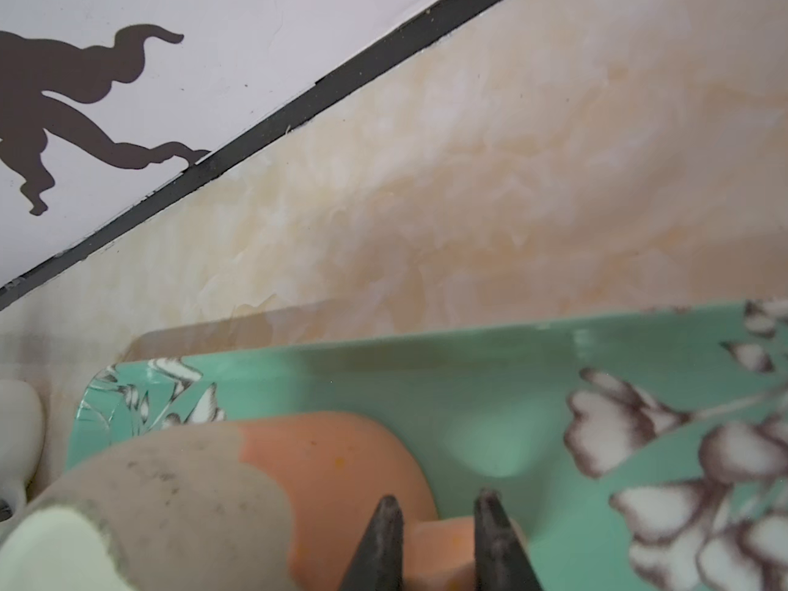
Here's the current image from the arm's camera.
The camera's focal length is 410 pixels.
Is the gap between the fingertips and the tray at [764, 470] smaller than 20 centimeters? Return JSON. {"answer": true}
